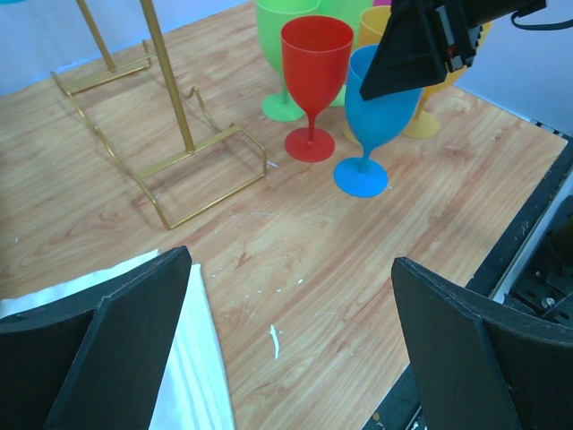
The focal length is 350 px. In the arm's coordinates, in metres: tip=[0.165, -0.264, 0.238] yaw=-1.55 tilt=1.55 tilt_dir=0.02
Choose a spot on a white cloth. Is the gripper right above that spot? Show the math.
White cloth: pixel (193, 399)
Spot straight below the gripper: (282, 388)
Offset right in the picture ≈ -0.076 m
Offset up in the picture ≈ -0.014 m
Picture right, in the arm's axes = (cos(yaw), sin(yaw)) = (cos(-1.55), sin(-1.55)) = (0.021, -1.000)
Picture up, in the arm's axes = (-sin(yaw), cos(yaw)) = (1.000, 0.021)
Move = offset right × picture right + offset up × picture up = -0.076 × (0.021, -1.000) + (-0.014) × (1.000, 0.021) = (-0.016, 0.076) m
Target = tip + move = (0.165, -0.264) + (-0.016, 0.076) = (0.149, -0.188) m
Distance to move = √((-0.016)² + 0.076²) = 0.078 m
Lined up (within 0.02 m)? 0.078 ≥ 0.02, so no
